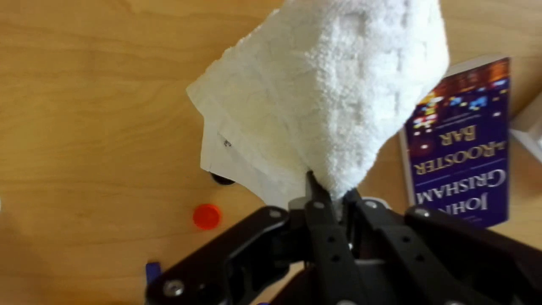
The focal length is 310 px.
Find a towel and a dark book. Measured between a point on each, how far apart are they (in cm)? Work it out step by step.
Towel: at (338, 85), depth ~ 13.5 cm
Dark book: at (461, 148), depth ~ 34.7 cm
Offset in the image plane ~ 18.5 cm
Depth offset = 34.7 - 13.5 = 21.2 cm
Total distance = sqrt(offset in the image plane**2 + depth offset**2) = sqrt(18.5**2 + 21.2**2) = 28.1 cm
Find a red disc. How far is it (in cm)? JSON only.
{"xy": [207, 216], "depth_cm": 36.7}
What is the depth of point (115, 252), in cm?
37.6
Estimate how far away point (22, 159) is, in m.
0.33
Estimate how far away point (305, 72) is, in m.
0.14
